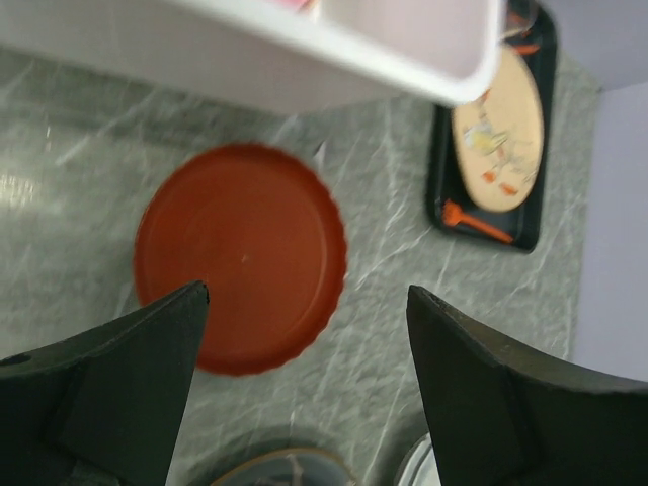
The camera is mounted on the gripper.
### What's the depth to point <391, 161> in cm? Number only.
40.6

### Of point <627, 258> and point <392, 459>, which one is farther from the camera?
point <627, 258>

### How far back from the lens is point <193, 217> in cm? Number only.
28.3

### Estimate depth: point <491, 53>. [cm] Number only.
20.9

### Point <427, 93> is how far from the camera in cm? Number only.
18.3

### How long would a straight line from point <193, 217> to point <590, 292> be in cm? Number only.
74.8

